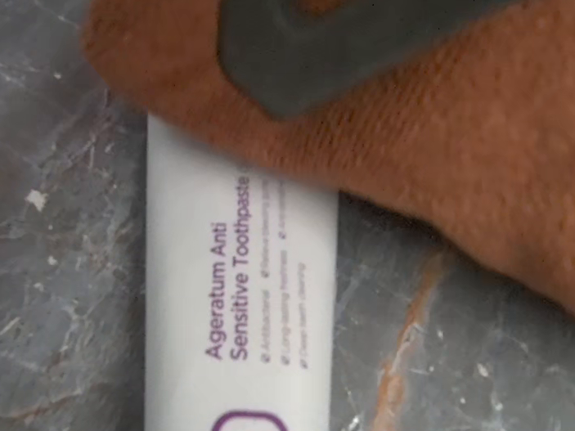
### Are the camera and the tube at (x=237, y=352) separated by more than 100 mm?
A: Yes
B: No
B

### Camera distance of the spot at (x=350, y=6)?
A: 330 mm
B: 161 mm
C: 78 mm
C

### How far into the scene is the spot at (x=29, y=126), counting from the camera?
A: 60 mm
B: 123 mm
B

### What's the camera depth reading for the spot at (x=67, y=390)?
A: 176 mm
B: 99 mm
B

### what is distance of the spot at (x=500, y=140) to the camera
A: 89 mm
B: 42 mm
A

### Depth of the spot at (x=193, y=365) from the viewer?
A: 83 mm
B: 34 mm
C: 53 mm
A

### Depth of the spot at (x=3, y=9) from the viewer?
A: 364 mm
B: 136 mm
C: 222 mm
B

